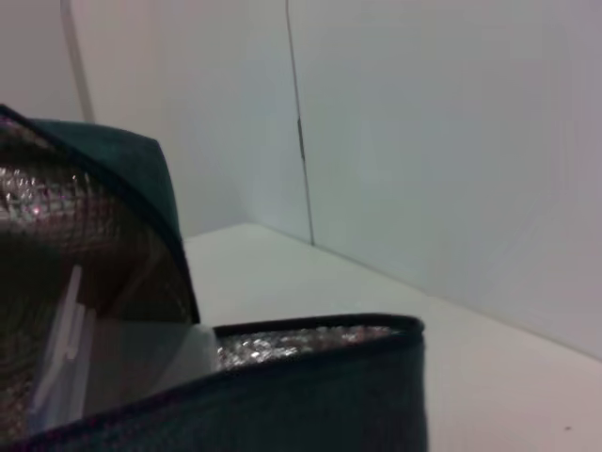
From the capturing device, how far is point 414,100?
0.47 metres

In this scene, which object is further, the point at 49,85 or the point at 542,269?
the point at 49,85

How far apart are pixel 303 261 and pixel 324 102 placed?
0.18 metres

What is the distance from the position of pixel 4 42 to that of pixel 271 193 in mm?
798

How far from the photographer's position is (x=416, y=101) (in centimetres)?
47.4

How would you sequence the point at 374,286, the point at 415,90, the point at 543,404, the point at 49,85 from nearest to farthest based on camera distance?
1. the point at 543,404
2. the point at 415,90
3. the point at 374,286
4. the point at 49,85

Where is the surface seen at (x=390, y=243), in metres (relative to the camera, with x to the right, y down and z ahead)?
(0.082, 0.014, 0.561)

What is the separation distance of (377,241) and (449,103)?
0.18m

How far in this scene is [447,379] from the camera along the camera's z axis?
407mm

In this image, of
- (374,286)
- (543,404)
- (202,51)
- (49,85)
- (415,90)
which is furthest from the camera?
(49,85)

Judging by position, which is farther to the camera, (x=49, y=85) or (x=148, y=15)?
(x=49, y=85)

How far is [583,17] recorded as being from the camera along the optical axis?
345 millimetres

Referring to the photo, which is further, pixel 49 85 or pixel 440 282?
pixel 49 85

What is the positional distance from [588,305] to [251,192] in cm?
45.4

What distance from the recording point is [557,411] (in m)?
0.37

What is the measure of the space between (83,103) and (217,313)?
0.90 meters

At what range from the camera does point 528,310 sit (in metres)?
0.45

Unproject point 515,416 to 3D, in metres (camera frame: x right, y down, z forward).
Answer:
(0.132, 0.119, 0.365)

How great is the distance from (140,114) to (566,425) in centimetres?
84.7

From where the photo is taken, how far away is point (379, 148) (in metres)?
0.53

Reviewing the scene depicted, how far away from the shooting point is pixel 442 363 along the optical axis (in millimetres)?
427

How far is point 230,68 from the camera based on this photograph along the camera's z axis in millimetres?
698

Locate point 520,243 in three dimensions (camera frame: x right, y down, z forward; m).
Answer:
(0.163, 0.011, 0.437)
